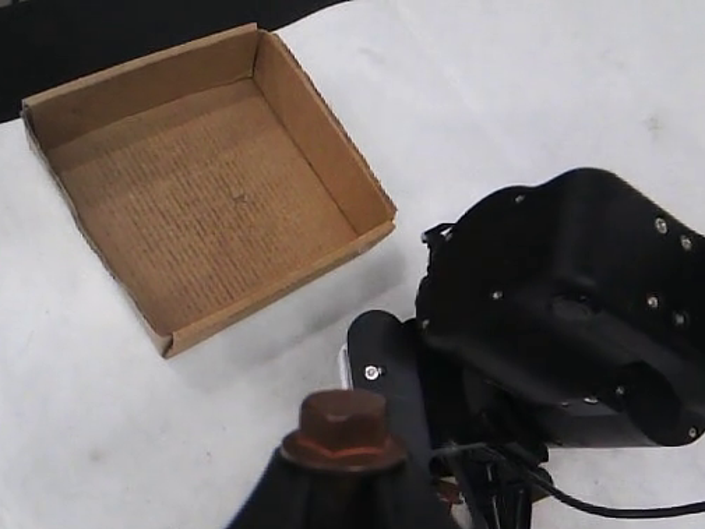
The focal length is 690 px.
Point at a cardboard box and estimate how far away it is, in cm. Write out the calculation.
Pixel: (208, 180)
Edges: (85, 238), (324, 102)
Span in pixels = √((324 - 85)² + (238 - 102)²) = 275 px
Real span ≈ 16.5 cm
Distance = focal length · real span / span in pixels = 690 · 16.5 / 275 = 41.4 cm
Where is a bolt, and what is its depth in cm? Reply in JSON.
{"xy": [342, 423], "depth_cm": 10.4}
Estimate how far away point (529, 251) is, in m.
0.207
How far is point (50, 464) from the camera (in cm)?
34.3
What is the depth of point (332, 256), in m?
0.392
